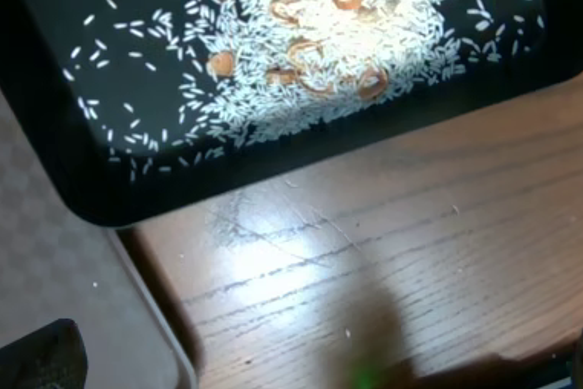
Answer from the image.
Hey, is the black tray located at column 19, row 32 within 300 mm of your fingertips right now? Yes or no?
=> yes
